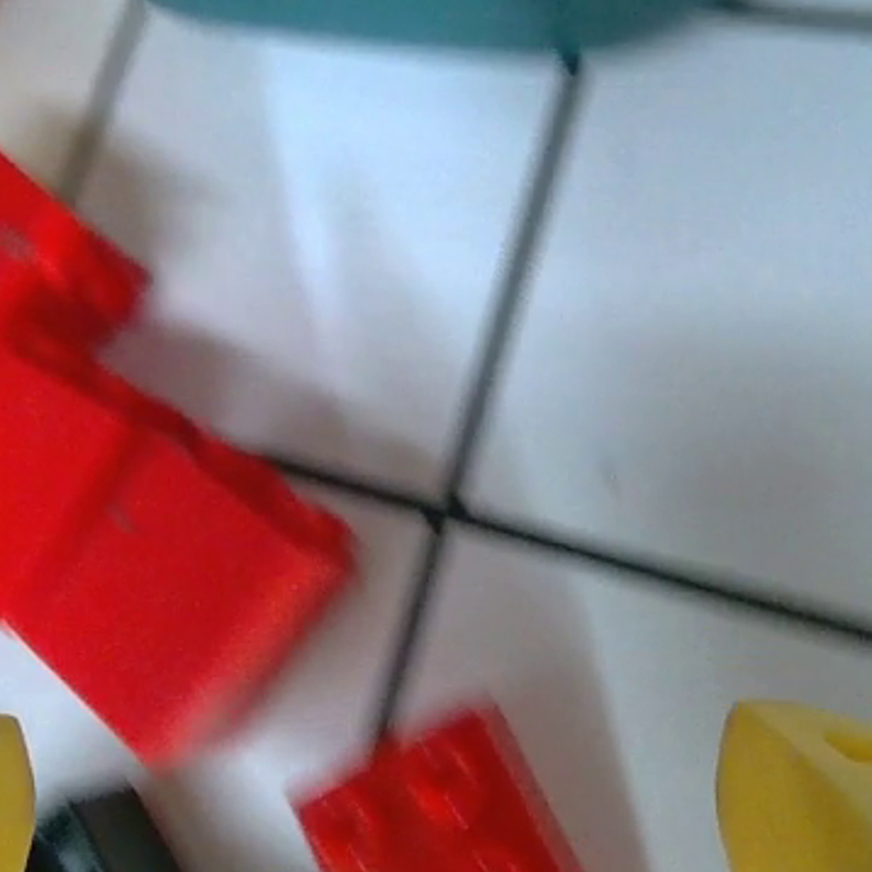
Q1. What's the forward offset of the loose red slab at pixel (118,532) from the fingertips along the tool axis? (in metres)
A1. 0.055m

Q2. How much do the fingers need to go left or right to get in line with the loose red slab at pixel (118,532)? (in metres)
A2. Left 0.037m

